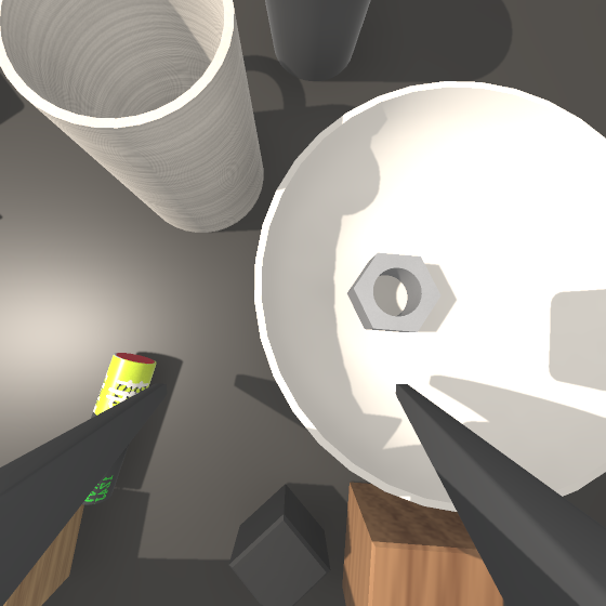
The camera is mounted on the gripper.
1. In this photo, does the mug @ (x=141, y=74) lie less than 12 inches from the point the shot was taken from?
Yes.
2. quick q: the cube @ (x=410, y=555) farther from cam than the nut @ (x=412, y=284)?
No.
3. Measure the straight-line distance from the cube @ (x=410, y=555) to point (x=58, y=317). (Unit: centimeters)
20.7 centimeters.
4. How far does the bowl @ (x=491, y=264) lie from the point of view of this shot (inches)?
7.3 inches.
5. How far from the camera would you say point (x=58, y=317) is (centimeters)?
17.9 centimeters.
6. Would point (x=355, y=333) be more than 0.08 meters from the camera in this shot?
Yes.
